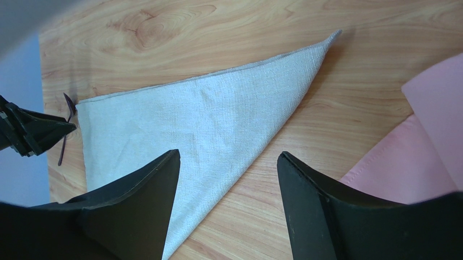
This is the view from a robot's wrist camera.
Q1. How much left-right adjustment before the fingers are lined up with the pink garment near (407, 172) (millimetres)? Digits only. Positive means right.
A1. +128

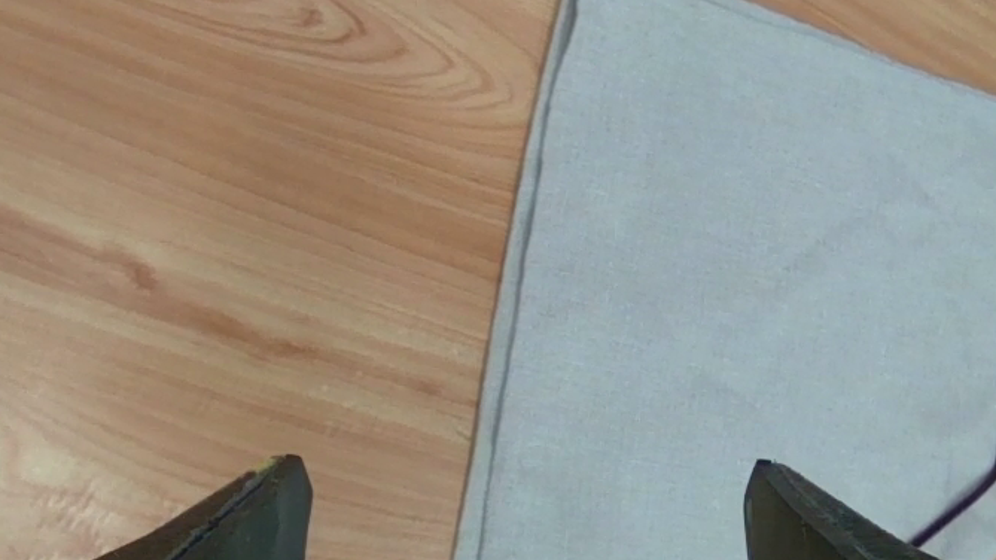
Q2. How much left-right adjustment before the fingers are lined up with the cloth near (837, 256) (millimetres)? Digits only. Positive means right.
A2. +139

